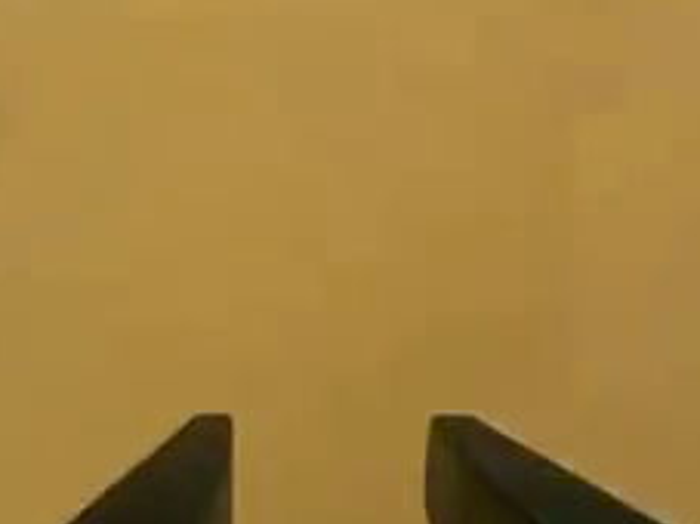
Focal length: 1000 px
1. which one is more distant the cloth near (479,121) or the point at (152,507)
cloth near (479,121)
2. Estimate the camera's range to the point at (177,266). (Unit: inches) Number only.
8.0
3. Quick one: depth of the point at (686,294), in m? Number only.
0.179
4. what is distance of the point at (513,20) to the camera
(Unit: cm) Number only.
21.1
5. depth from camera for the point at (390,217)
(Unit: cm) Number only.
19.7
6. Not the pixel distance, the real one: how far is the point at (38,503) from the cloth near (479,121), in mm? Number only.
115
